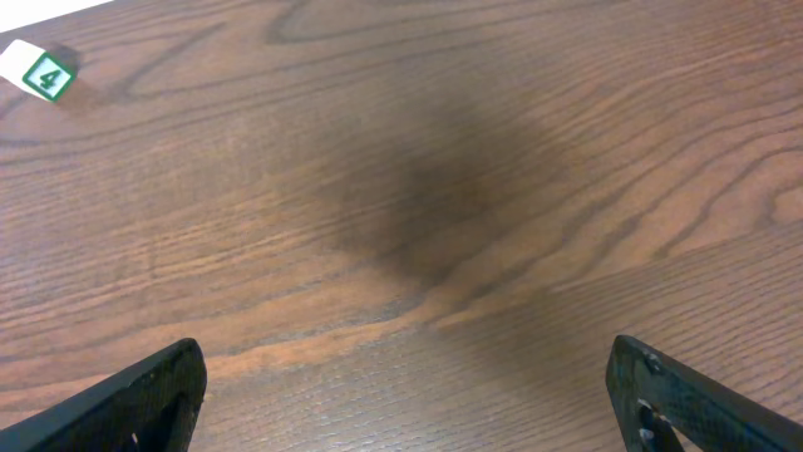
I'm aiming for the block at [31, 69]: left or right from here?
Left.
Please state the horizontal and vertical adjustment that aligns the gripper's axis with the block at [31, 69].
Left 10.9in, up 2.0in.
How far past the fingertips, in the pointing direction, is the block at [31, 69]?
9.9in.
